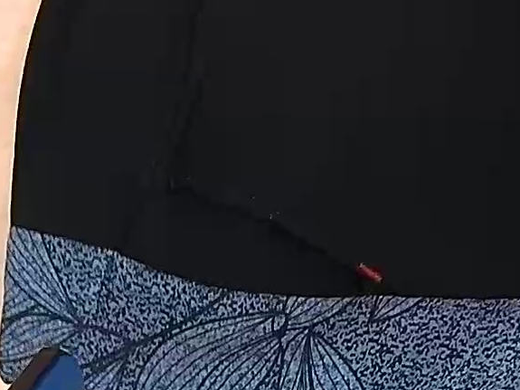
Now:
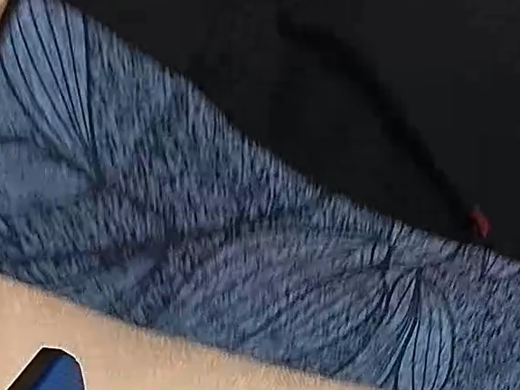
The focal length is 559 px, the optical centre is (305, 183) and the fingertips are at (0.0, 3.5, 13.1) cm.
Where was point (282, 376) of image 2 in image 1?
out of view
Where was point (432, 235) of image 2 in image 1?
[323, 298]
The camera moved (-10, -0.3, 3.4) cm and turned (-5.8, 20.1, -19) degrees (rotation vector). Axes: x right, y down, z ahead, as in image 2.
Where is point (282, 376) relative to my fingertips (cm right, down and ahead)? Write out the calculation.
Same point in image 1: out of view, so can't triangulate
Estimated depth: about 14.6 cm
Right of the camera: about -0.6 cm
Down from the camera: about 5.3 cm
From the fingertips = (right, down, depth) - fingertips = (-0.6, 5.3, 14.6) - (0.0, 3.5, 13.1) = (-0.6, 1.8, 1.5) cm
Would closing now pinch that exact spot? no
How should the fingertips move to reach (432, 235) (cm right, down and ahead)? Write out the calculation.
Same point in image 1: (323, 298)
Lens distortion: small
Without the rotation = (323, 298) rotated by (5.8, -20.1, 19) degrees = (94, 212)
Shift in x = 94 - 432 = -338 px
Pixels from centre = 94 - 305 = -211 px
Depth = (focal length * move right - pixels from centre * move ahead) / shift = (559 * (-10) - (-211) * 3.4) / (-338) = (-5590 - (-717.4)) / (-338) = -4872.6 / (-338) = 14.4 cm
Right of the camera = (x - centre x) * depth / focal length = (432 - 305) * 14.4 / 559 = 3.3 cm
Down from the camera = (y - centre y) * depth / focal length = (235 - 183) * 14.4 / 559 = 1.3 cm
From the fingertips = (right, down, depth) - fingertips = (3.3, 1.3, 14.4) - (0.0, 3.5, 13.1) = (3.3, -2.2, 1.3) cm
Would closing now pinch that exact spot? no
